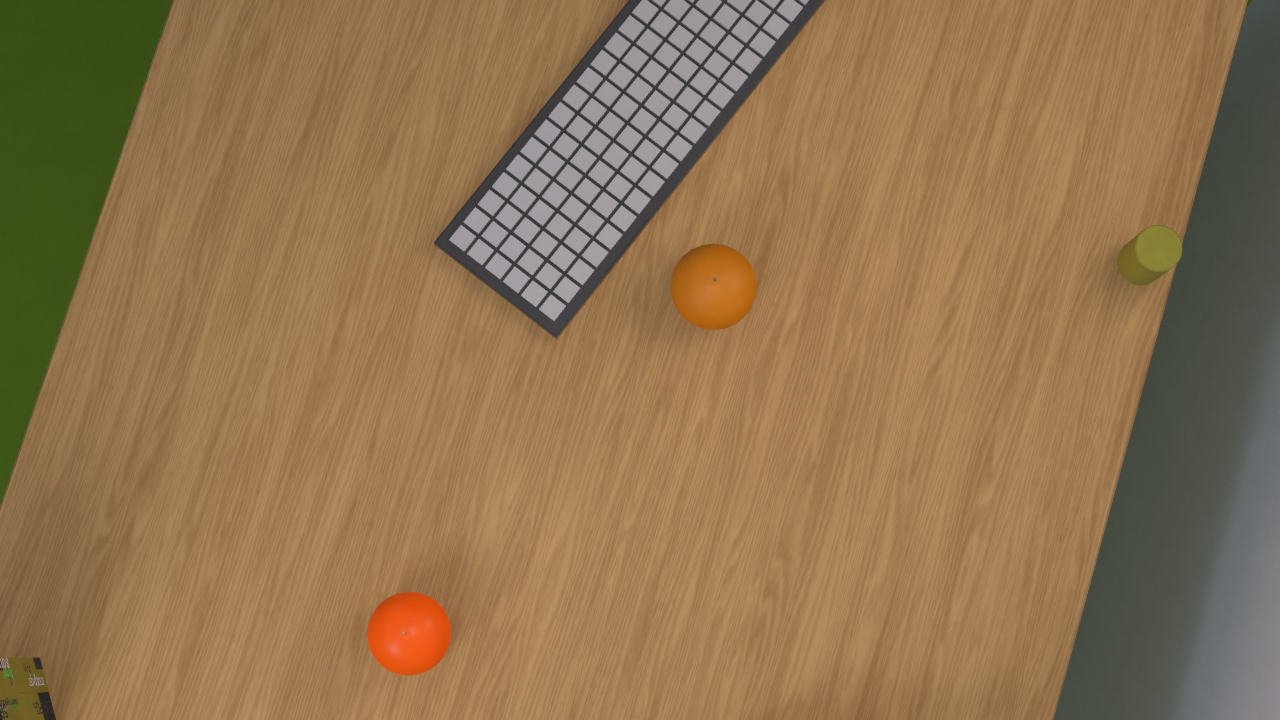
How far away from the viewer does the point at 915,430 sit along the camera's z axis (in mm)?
1758

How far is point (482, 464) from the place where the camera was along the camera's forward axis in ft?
5.754

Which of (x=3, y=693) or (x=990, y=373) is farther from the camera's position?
(x=990, y=373)

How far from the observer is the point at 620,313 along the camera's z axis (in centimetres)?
177.1

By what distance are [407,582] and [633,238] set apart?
13.37 inches

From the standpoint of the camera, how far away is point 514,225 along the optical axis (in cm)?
176.6

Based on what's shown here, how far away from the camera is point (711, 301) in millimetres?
1710

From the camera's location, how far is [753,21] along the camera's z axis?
1.790 metres

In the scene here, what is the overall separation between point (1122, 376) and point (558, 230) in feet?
1.587

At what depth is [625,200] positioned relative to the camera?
176.7cm

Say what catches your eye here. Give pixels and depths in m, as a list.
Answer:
- cylinder [1149,255]: 1.709 m

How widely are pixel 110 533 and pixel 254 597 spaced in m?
0.131

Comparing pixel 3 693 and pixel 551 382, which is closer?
pixel 3 693

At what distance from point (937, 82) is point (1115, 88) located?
151mm

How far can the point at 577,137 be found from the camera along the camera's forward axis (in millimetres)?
1774

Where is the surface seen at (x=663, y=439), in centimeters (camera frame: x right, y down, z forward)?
(1.9, 6.6, 175.7)

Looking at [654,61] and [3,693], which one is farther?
[654,61]

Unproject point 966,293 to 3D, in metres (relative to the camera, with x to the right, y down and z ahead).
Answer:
(0.273, -0.056, 1.773)
